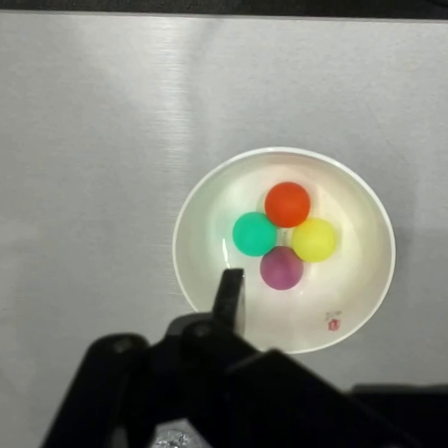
| d(the red ball at pixel x=287, y=204, the white bowl at pixel x=363, y=274) | 3.5in |
| the green ball at pixel x=255, y=234 width (real) | 1.4in |
| the red ball at pixel x=287, y=204 breadth | 1.5in |
| the yellow ball at pixel x=315, y=241_width | 1.5in |
| the purple ball at pixel x=282, y=268 est. width | 1.4in |
